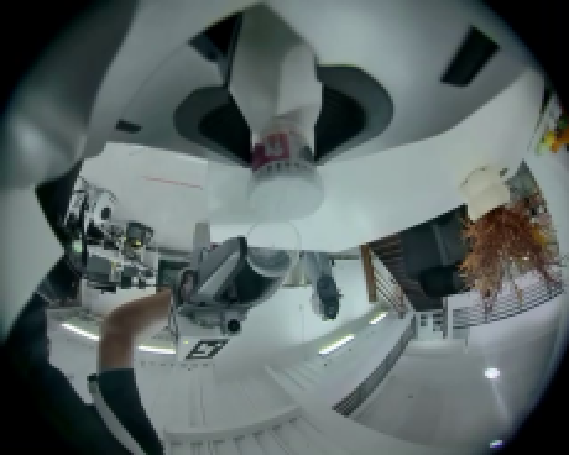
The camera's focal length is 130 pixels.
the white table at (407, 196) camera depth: 22 centimetres
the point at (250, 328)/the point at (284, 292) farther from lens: The point at (284, 292)
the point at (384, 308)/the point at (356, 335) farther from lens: The point at (384, 308)
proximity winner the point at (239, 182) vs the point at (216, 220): The point at (239, 182)
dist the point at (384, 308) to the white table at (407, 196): 636 centimetres
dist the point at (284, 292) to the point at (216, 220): 296 centimetres
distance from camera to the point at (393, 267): 264 centimetres
